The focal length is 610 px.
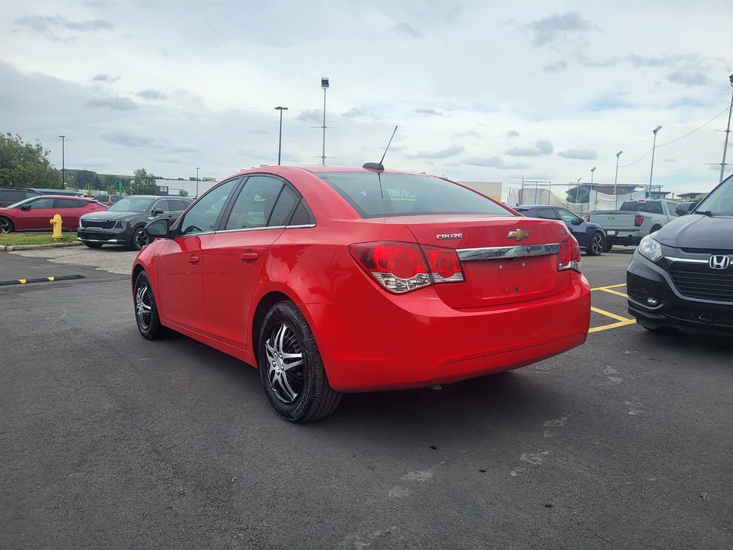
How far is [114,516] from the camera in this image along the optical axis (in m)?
2.56

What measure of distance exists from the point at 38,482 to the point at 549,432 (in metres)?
2.66

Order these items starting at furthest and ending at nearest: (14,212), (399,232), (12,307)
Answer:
1. (14,212)
2. (12,307)
3. (399,232)

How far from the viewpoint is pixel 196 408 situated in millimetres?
3898

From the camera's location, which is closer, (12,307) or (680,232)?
(680,232)

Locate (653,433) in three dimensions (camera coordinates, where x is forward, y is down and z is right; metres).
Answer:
(3.48, 0.91, 1.64)

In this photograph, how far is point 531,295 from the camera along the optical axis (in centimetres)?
347

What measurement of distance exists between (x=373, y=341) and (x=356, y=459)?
2.02 feet

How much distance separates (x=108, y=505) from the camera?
2.65 metres

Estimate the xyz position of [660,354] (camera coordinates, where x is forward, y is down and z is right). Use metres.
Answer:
(5.30, 0.69, 2.56)

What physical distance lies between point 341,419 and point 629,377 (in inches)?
91.5

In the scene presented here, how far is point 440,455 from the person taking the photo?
316cm

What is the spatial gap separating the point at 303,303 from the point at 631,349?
11.4 feet

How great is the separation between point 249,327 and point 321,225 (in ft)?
3.08

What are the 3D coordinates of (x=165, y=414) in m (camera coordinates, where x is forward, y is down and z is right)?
(3.78, 0.87, -1.25)

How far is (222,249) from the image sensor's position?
4.32 m

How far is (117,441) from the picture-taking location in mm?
3344

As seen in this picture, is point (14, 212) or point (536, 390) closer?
point (536, 390)

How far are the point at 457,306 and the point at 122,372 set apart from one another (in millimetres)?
2860

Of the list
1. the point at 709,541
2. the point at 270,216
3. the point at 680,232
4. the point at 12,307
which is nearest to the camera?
the point at 709,541

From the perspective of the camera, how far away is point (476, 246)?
324 centimetres

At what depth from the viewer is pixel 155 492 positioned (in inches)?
109

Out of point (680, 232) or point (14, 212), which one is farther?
point (14, 212)
